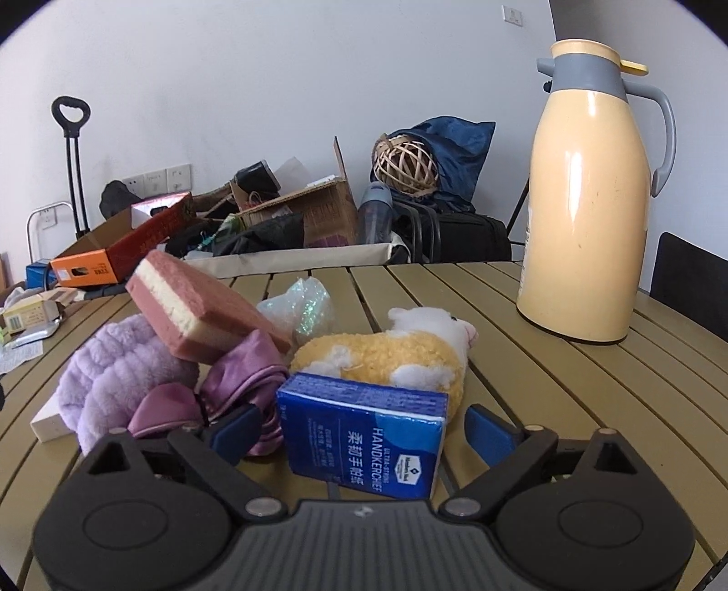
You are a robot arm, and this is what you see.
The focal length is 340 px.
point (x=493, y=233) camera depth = 76.6 centimeters
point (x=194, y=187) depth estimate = 91.2 centimeters
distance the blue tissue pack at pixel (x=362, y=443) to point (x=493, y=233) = 75.9 centimeters
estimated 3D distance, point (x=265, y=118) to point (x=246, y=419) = 104.4 centimeters
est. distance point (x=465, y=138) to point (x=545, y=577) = 103.1 centimeters
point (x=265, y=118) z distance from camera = 86.5 centimeters
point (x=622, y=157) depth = 21.0 centimeters
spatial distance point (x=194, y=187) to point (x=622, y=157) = 108.7 centimeters
